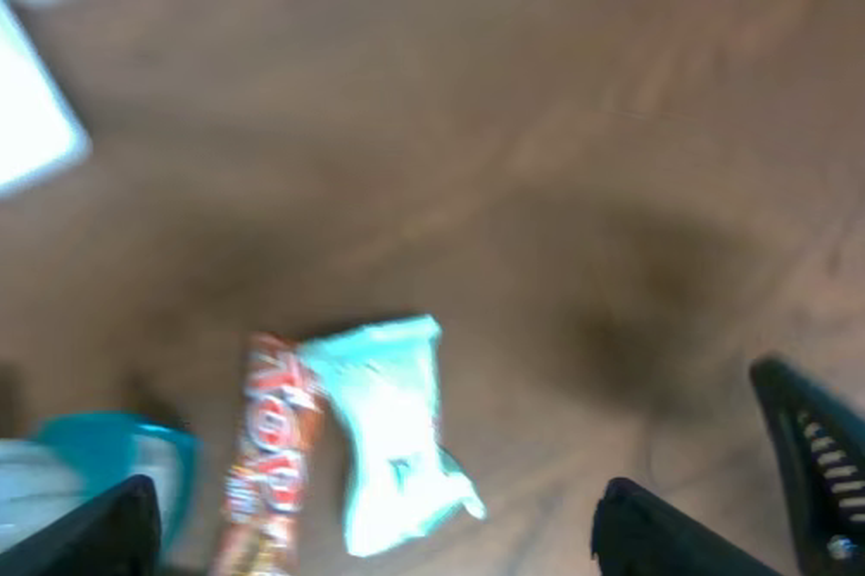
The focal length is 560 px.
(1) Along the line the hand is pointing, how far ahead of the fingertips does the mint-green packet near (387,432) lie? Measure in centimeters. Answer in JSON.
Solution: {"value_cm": 18.4}
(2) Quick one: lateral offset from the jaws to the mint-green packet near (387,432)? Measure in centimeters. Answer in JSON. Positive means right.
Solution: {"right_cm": 0.9}
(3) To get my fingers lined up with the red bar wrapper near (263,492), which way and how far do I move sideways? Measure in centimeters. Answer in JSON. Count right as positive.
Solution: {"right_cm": -6.2}
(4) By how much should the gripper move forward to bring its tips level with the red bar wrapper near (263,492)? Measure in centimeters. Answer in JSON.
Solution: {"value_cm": 17.1}
